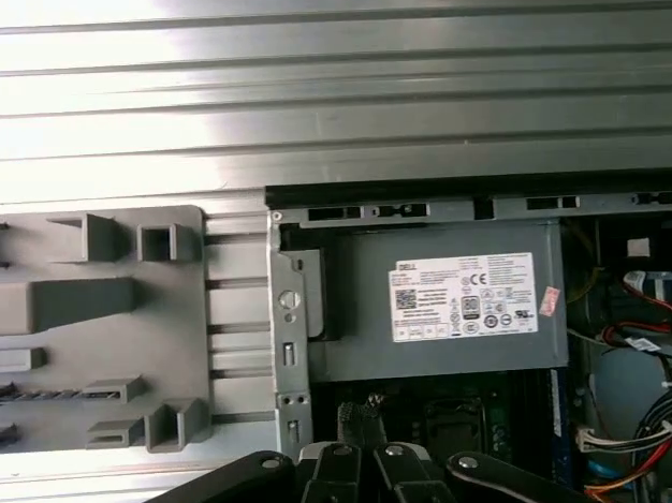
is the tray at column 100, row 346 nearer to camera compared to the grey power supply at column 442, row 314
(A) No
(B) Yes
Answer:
(A)
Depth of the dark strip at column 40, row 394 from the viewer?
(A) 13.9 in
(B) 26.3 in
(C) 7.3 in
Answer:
(A)
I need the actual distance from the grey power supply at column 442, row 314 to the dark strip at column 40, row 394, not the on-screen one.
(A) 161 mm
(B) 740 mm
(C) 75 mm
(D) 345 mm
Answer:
(D)
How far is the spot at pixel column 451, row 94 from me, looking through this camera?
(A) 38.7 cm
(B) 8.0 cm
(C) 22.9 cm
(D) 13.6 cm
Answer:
(A)
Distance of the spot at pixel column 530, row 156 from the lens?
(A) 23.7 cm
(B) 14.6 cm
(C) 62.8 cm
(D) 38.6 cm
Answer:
(D)
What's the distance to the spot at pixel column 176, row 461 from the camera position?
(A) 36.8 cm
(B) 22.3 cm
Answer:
(A)
